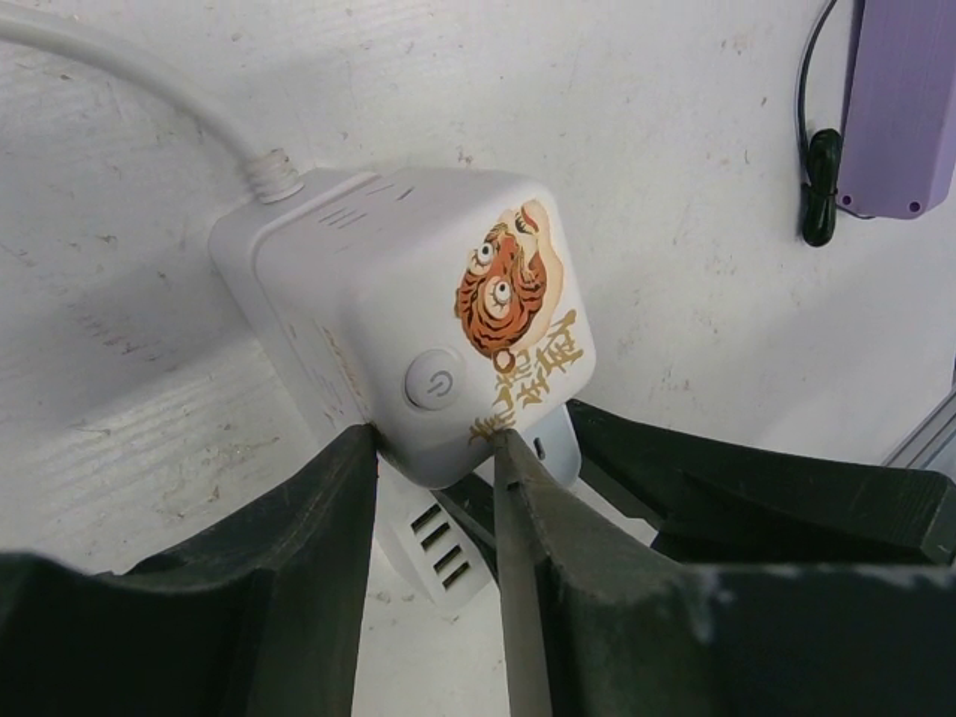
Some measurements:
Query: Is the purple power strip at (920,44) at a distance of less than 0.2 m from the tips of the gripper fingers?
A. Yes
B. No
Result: B. No
